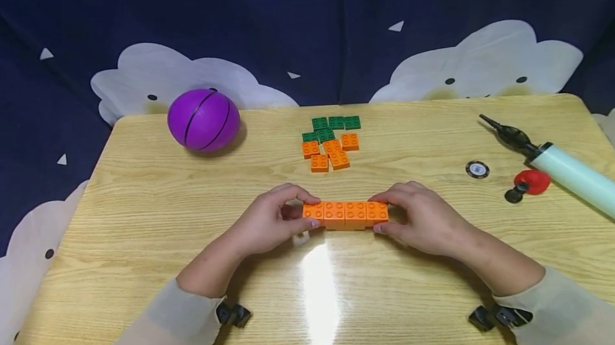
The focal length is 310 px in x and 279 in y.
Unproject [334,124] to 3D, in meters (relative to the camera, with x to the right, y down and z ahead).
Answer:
(0.055, -0.110, 0.631)

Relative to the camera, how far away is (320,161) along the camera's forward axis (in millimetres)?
576

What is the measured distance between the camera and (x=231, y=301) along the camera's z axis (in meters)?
0.480

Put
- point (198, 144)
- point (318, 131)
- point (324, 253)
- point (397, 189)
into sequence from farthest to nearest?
point (318, 131)
point (198, 144)
point (324, 253)
point (397, 189)

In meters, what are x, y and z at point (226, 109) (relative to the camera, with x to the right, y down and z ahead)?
(-0.147, -0.128, 0.558)

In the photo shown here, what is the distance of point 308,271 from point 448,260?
216 millimetres

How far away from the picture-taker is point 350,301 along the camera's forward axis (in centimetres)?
46.8

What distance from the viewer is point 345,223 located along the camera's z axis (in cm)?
48.9

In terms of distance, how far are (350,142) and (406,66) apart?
0.631ft

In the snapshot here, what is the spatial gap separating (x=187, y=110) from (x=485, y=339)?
1.942 feet

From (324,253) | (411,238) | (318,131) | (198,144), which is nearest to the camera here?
(411,238)

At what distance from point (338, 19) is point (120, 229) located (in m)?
0.539

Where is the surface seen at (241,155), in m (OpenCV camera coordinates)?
(-0.133, -0.039, 0.629)

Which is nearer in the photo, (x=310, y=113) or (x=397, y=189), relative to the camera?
(x=397, y=189)

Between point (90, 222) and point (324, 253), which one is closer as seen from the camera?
point (324, 253)

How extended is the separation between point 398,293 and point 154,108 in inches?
24.76

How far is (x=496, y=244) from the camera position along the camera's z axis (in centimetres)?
38.3

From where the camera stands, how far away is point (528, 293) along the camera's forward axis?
35.0 centimetres

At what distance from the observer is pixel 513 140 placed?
1.835 ft

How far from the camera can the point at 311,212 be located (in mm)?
473

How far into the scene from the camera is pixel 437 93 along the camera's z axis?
2.091 ft

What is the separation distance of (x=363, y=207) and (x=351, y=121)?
0.772ft
